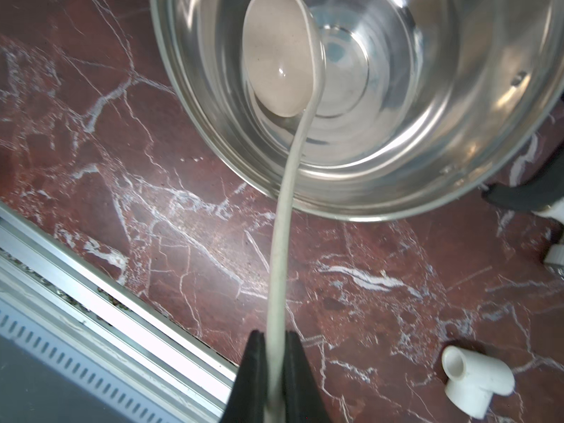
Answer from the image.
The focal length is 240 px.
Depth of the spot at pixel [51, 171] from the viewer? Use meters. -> About 0.264 m
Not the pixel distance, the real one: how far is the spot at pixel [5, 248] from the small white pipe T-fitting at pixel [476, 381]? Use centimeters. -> About 55.8 cm
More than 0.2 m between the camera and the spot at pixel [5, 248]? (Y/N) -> Y
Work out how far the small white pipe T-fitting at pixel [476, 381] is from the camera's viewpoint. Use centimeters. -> About 26.9 cm
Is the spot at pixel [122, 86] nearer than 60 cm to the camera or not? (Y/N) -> Y
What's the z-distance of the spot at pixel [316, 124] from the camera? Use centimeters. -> About 26.1 cm
